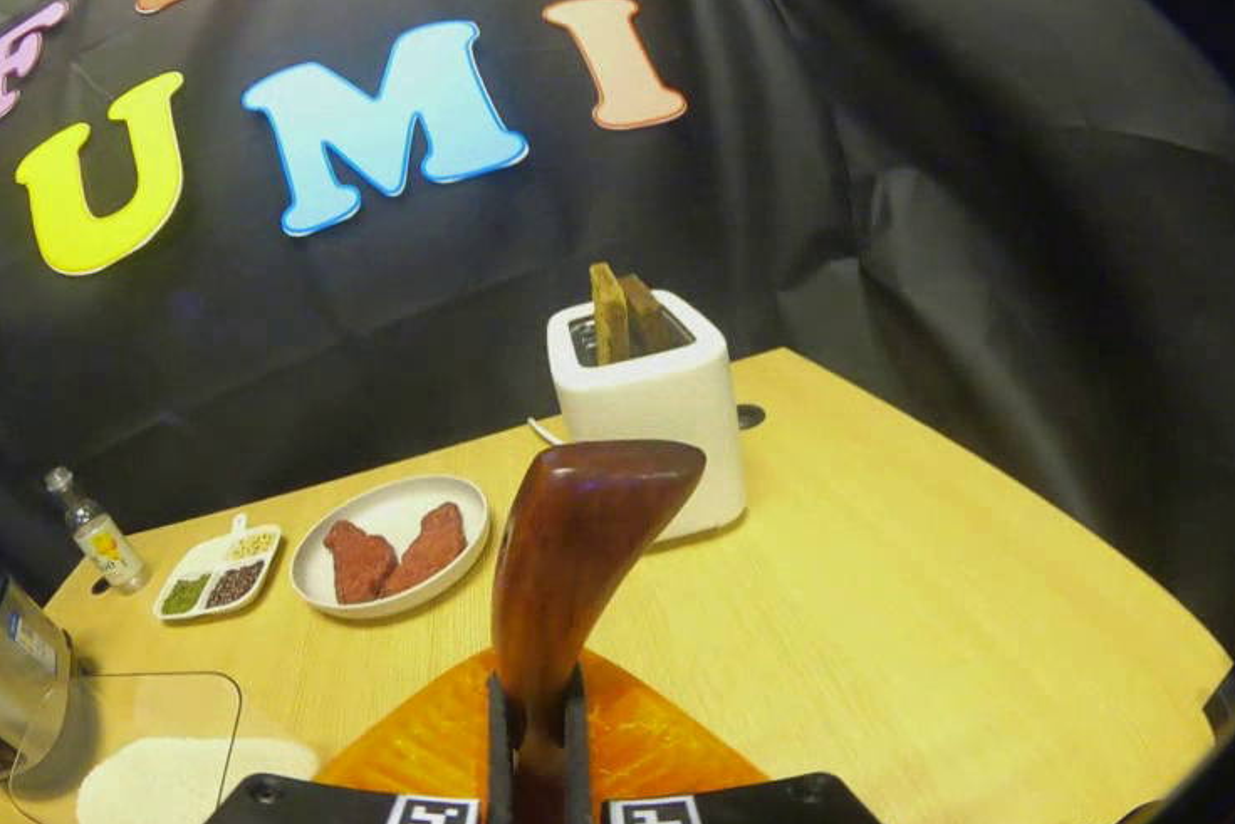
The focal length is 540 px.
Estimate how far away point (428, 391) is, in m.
0.806
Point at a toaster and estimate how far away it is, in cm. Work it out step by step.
Position in the image: (650, 396)
Opposite edges: (569, 434), (734, 397)
Size in pixels = sqrt((734 - 569)**2 + (434 - 397)**2) = 169 px
Real size ~ 11.0 cm
Distance from the camera = focal length * real size / size in pixels = 540 * 11.0 / 169 = 35.1 cm
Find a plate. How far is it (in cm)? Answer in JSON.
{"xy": [385, 507], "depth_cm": 55.9}
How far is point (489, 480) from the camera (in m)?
0.582
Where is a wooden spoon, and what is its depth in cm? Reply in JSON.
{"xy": [573, 547], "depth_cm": 8.8}
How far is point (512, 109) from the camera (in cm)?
67.7
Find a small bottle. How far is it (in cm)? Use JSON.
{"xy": [96, 531], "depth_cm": 49.1}
